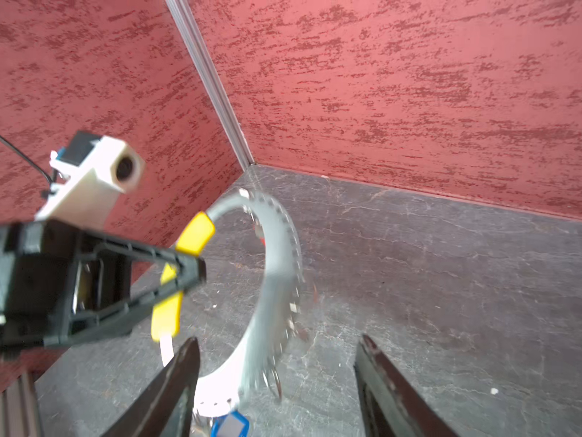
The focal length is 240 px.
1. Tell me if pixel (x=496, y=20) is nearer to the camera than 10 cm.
no
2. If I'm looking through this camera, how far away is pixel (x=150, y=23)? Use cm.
about 52.8 cm
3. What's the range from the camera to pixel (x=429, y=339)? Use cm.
about 34.8 cm
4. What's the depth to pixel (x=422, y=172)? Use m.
about 0.515 m
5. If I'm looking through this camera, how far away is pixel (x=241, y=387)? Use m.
about 0.147 m
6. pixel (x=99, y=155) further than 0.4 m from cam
no
